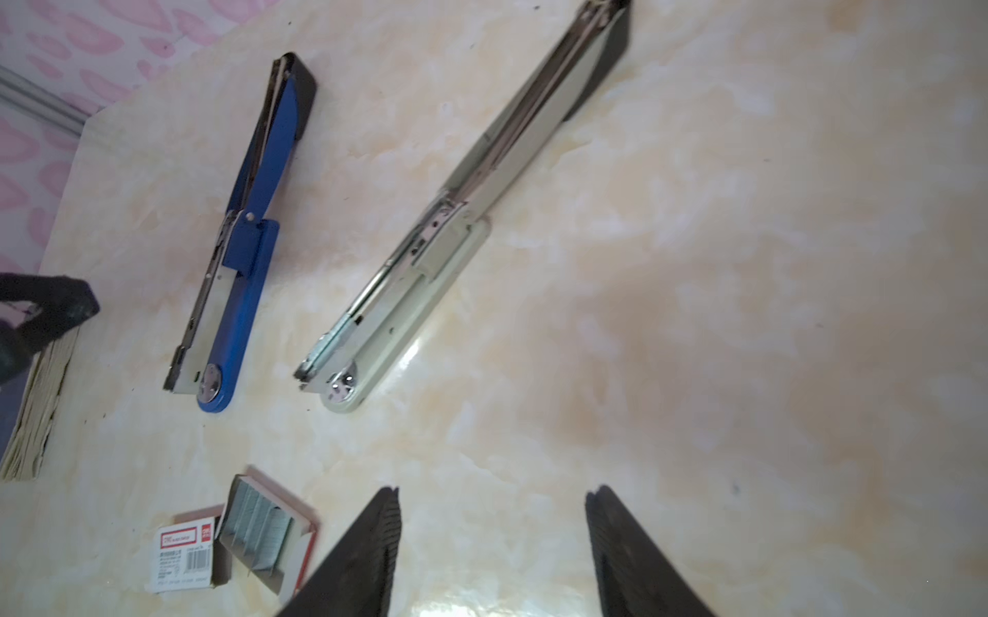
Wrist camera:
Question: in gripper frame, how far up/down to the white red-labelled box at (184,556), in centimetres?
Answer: 16.6cm down

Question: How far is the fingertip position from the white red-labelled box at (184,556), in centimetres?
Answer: 28.3cm

